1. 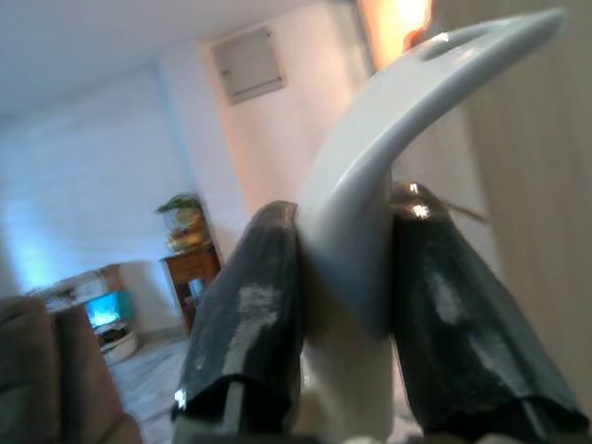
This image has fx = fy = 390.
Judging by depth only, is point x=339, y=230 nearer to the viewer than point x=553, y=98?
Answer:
yes
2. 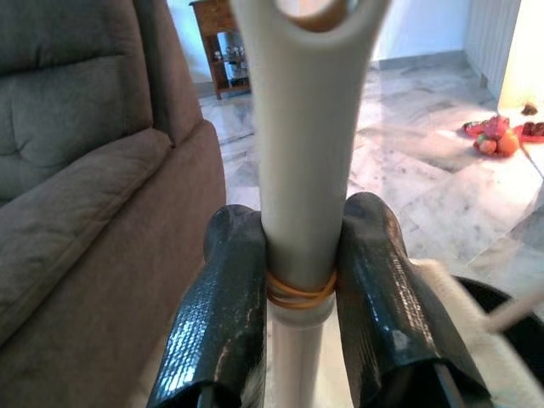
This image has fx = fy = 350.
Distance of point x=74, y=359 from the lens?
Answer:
23.4 inches
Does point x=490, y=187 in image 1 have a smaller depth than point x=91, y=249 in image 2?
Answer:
no
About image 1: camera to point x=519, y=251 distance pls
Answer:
32.4 inches
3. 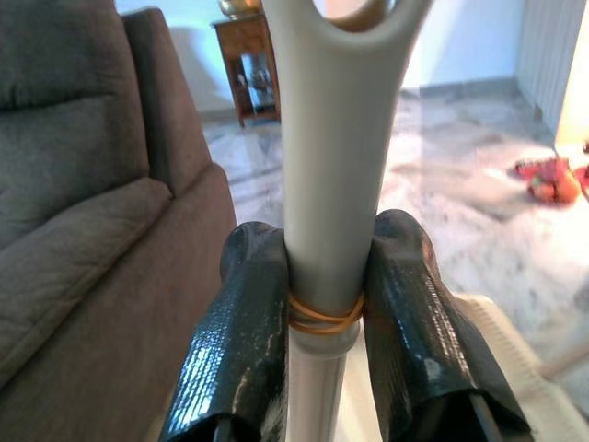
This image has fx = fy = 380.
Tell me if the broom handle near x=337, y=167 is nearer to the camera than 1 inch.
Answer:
no
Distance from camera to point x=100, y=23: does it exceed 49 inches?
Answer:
no
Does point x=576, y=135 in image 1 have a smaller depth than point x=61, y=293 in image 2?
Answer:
no
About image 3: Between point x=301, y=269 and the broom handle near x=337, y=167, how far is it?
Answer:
1.1 inches
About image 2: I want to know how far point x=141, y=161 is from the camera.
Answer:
32.5 inches
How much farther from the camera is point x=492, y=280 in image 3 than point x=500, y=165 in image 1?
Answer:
12.9 inches
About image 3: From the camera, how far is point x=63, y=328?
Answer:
22.6 inches
